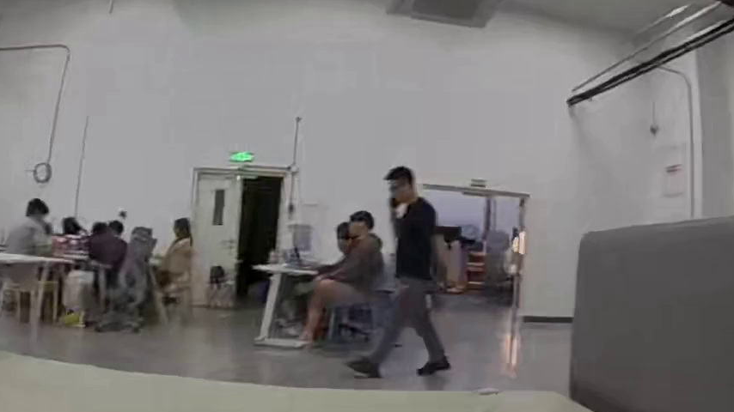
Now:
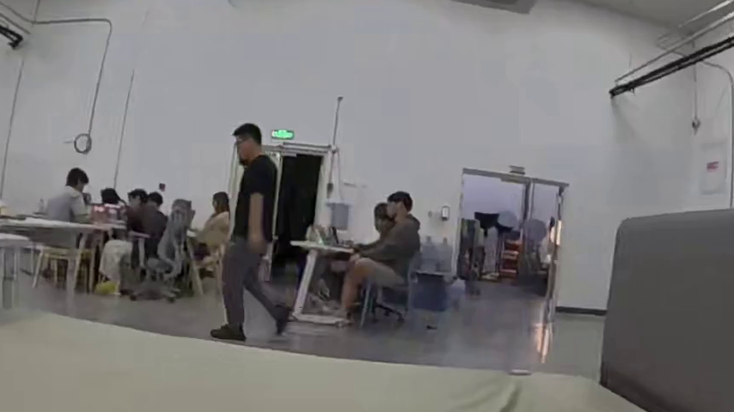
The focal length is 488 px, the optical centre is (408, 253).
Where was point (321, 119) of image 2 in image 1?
[281, 140]
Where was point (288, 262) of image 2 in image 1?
[251, 285]
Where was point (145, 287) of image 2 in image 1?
[109, 318]
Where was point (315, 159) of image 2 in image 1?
[275, 181]
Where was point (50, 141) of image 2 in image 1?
[9, 171]
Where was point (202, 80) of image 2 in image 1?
[160, 104]
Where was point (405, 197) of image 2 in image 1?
[366, 217]
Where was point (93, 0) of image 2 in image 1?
[50, 26]
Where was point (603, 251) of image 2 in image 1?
[567, 261]
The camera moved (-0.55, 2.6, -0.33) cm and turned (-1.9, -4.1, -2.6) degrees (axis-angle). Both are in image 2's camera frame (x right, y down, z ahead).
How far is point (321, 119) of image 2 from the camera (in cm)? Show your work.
In image 1: (281, 140)
Lens distortion: small
Corrected for the turn = (281, 140) rotated by (1.9, 4.1, 2.6) degrees = (322, 120)
Shift in x = 322 - 321 = 1 px, too small to triangulate
Depth ≈ 715.2 cm
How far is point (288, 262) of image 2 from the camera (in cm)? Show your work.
In image 1: (251, 285)
Lens distortion: small
Corrected for the turn = (251, 285) rotated by (1.9, 4.1, 2.6) degrees = (288, 262)
Shift in x = 288 - 288 = 0 px, too small to triangulate
Depth ≈ 743.1 cm
